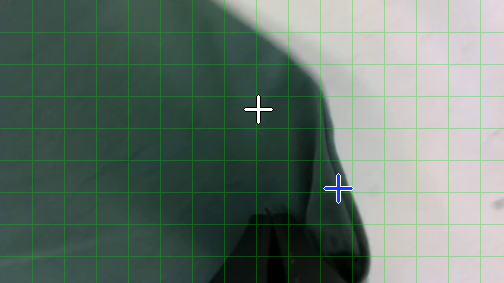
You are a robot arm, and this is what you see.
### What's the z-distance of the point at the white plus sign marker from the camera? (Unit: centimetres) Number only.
13.4

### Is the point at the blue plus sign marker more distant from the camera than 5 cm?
Yes

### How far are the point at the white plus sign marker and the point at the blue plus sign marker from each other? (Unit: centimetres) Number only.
4.1

